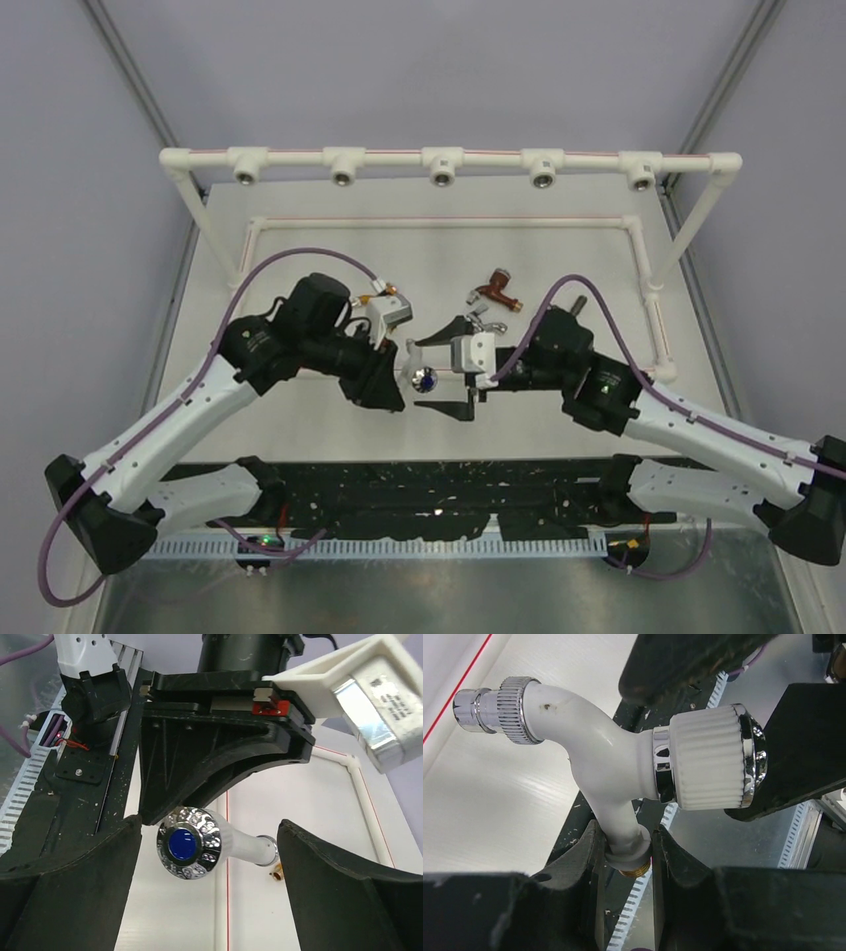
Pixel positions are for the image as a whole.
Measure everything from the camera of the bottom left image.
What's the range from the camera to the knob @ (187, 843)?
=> 5.1 inches
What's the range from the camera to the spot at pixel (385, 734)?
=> 4.1 inches
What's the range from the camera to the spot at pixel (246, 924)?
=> 15.6 inches
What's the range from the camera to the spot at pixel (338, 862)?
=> 3.3 inches
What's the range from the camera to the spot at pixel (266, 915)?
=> 16.3 inches
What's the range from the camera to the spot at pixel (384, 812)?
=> 25.9 inches
